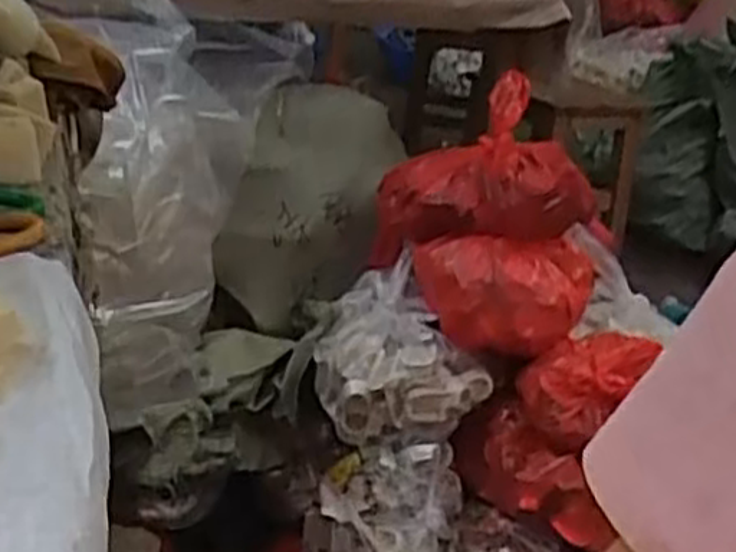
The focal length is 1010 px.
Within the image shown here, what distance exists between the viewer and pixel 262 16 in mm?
1649

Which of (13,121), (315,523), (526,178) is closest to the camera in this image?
(13,121)

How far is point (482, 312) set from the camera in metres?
1.252

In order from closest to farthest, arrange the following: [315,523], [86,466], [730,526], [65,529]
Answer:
[730,526]
[65,529]
[86,466]
[315,523]

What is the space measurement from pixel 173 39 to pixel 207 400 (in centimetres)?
49.1

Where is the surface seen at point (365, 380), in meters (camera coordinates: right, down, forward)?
(-0.003, 0.126, 1.220)

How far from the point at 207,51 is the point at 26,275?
3.114 ft

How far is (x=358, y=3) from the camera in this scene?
1715mm

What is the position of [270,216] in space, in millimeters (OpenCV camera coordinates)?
(-137, -84, 1421)

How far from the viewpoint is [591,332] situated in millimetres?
1329

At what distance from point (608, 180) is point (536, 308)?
112.8 cm

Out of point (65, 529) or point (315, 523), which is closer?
point (65, 529)

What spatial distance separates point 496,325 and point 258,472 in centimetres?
36.3

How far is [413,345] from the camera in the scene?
1.243 m

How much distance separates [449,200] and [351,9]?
53.2 cm

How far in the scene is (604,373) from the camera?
119.8 cm

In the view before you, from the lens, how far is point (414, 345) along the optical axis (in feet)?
4.082

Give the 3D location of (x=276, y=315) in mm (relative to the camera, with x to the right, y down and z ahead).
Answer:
(-133, 57, 1468)

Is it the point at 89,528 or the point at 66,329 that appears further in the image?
the point at 66,329

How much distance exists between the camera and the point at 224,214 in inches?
52.01

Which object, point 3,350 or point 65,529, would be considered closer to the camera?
point 65,529

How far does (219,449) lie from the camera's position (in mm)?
1253

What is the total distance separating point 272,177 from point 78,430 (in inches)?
40.65
